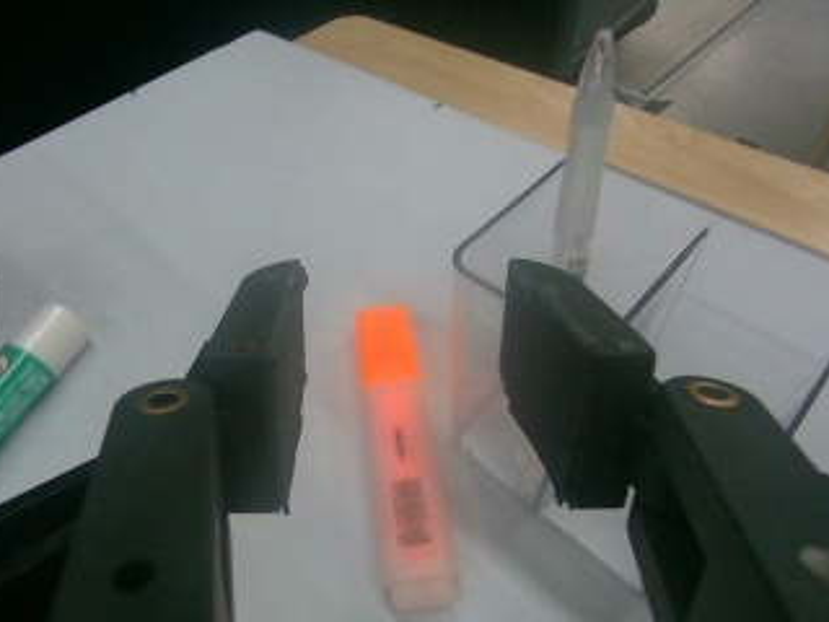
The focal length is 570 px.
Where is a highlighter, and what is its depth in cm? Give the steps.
Position in the image: (408, 498)
Edge pixels: (371, 461), (433, 454)
Size in pixels = √((433 - 371)² + (461 - 454)²) = 62 px
Actual size ≈ 2.3 cm
Distance from the camera = focal length · actual size / size in pixels = 570 · 2.3 / 62 = 21.1 cm
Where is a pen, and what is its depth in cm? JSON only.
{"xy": [591, 104], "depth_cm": 15.4}
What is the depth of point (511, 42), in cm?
137.0
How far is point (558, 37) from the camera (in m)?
1.346
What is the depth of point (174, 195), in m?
0.343
